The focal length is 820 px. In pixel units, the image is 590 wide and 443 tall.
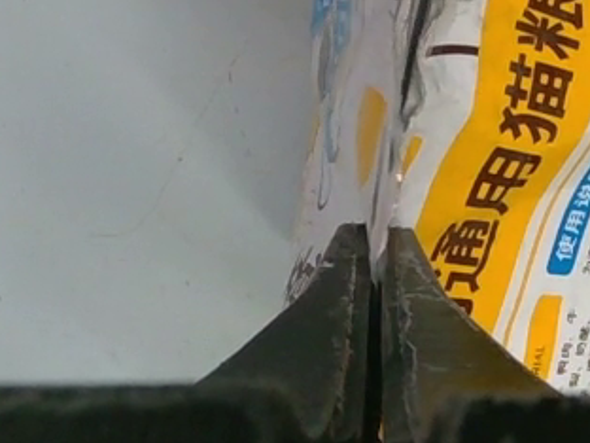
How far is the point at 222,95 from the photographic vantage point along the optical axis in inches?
18.74

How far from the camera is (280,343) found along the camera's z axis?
0.09m

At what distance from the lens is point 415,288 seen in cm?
11.1

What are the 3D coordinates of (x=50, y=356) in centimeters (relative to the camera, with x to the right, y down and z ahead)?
(-15.5, 8.5, 55.2)

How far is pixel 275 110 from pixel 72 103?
0.16 metres

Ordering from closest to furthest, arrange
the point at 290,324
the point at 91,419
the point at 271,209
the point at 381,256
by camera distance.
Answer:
the point at 91,419
the point at 290,324
the point at 381,256
the point at 271,209

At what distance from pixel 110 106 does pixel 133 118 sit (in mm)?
20

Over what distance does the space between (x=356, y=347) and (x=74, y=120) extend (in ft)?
1.56

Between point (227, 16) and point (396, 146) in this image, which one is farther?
point (227, 16)

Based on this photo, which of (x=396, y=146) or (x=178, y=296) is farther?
(x=178, y=296)

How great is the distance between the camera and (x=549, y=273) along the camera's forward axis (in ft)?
0.60

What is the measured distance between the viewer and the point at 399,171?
0.14 metres

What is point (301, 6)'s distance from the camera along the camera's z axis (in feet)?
1.46

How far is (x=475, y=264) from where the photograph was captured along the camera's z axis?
0.17 m

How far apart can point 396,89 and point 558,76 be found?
43 millimetres

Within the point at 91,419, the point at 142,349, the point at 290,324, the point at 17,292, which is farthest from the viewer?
the point at 17,292

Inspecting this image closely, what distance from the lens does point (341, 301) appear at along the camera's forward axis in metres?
0.11

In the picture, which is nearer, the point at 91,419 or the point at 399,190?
the point at 91,419

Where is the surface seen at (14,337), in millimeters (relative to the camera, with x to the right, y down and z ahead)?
(-183, 75, 569)

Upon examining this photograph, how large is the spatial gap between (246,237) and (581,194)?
0.30 metres

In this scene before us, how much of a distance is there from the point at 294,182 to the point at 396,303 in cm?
34.7

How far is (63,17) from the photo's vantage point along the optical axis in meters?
0.54

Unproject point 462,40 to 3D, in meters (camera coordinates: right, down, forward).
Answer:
(0.030, -0.032, 0.141)
